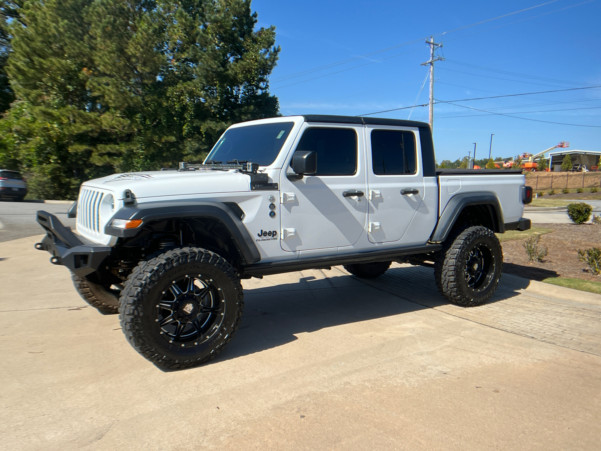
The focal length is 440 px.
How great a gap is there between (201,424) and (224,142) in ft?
10.5

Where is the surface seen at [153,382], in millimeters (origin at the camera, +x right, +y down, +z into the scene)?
(-1150, 1227, 3412)

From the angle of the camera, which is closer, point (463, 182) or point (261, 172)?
point (261, 172)

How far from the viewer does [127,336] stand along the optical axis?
339cm

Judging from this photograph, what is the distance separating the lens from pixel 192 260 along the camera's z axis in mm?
3564

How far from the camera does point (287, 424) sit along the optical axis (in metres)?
2.84

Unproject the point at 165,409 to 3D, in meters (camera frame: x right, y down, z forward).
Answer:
(-0.93, 1.27, 3.01)

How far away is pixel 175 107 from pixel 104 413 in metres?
22.0

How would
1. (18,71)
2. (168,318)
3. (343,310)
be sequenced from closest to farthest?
(168,318)
(343,310)
(18,71)

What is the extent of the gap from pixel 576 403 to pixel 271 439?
2.19 m

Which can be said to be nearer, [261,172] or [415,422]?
[415,422]

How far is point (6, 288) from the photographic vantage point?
6.04 metres

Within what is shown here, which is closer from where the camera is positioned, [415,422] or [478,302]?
[415,422]

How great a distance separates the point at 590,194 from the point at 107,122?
3974 cm

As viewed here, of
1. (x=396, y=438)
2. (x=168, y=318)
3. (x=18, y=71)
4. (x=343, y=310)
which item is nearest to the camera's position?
(x=396, y=438)

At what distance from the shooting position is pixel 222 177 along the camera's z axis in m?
3.85

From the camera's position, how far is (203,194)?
12.1ft

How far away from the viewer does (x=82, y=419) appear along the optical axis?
2852 mm

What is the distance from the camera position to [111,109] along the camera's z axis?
73.5ft

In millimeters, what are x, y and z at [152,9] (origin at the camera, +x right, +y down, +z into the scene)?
(-8435, -12314, 24891)

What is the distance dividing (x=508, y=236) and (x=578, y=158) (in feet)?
236

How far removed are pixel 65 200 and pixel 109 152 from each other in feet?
14.1

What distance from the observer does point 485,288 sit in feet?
18.3
